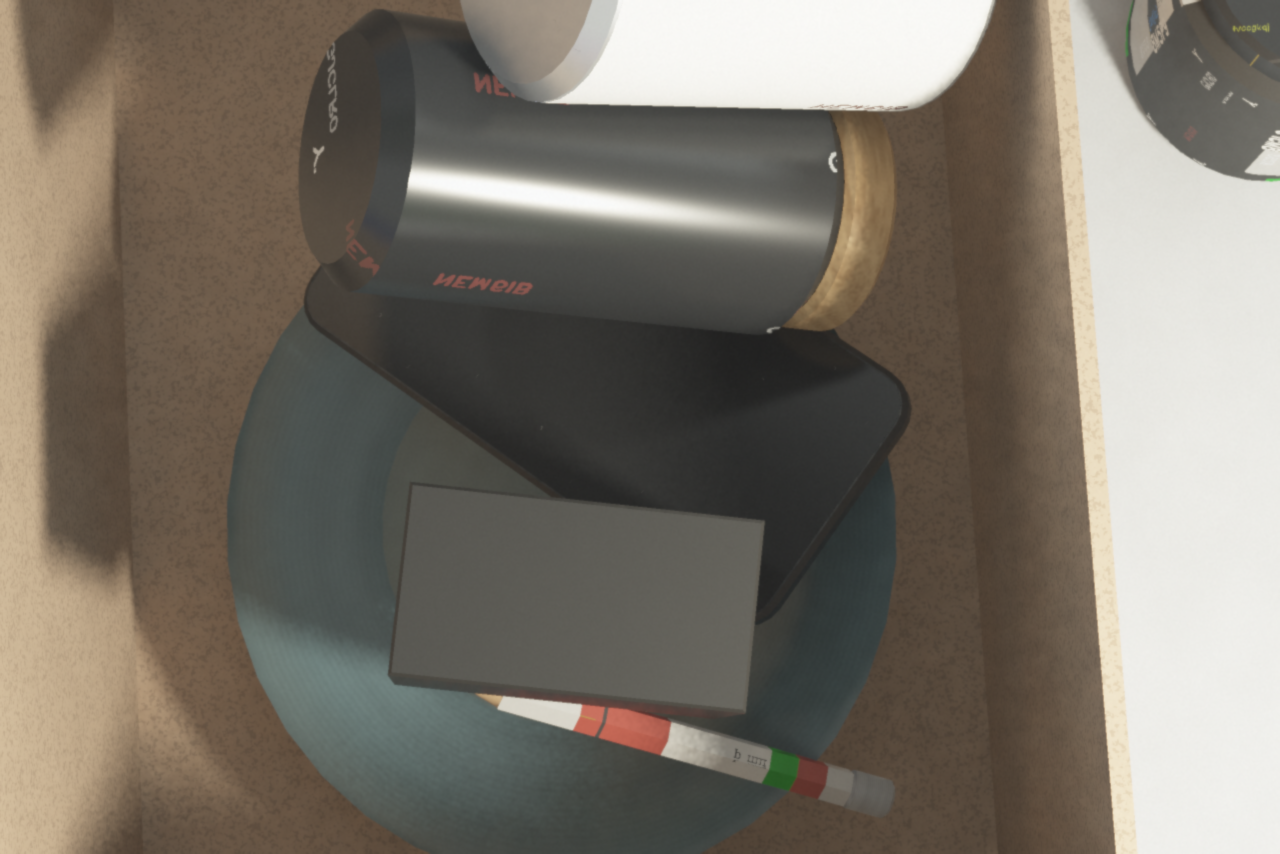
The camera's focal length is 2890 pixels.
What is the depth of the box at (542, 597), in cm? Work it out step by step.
True size ≈ 8.2 cm
Endpoints: (398, 582), (754, 621)
Size in the image = √((754 − 398)² + (621 − 582)²) = 358 px
Depth = focal length × true size / size in the image = 2890 × 8.2 / 358 = 66.2 cm
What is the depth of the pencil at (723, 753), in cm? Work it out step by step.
True size ≈ 10.3 cm
Endpoints: (528, 699), (893, 801)
Size in the image = √((893 − 528)² + (801 − 699)²) = 379 px
Depth = focal length × true size / size in the image = 2890 × 10.3 / 379 = 78.5 cm
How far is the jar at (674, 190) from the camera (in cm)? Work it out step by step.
True size ≈ 14.7 cm
Endpoints: (301, 141), (894, 220)
Size in the image = √((894 − 301)² + (220 − 141)²) = 598 px
Depth = focal length × true size / size in the image = 2890 × 14.7 / 598 = 71.0 cm
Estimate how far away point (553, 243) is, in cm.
67.7
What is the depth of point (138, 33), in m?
0.88
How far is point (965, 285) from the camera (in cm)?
84.6
